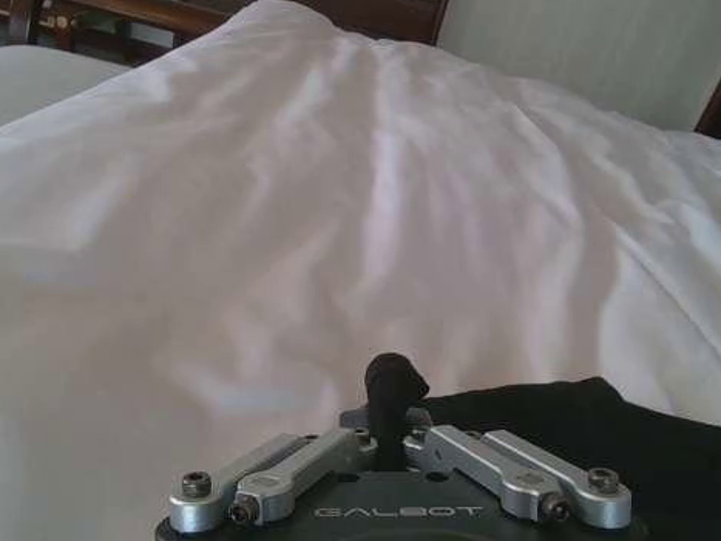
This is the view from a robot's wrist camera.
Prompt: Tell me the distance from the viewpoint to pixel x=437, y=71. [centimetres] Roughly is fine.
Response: around 104 centimeters

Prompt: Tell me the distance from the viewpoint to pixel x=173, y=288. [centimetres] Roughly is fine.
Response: around 28 centimeters

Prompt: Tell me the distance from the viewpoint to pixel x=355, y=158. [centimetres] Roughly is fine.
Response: around 53 centimeters

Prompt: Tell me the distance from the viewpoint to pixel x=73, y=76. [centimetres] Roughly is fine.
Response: around 114 centimeters

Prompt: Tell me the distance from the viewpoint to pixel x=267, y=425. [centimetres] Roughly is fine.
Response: around 23 centimeters

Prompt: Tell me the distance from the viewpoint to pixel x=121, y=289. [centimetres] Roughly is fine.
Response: around 26 centimeters

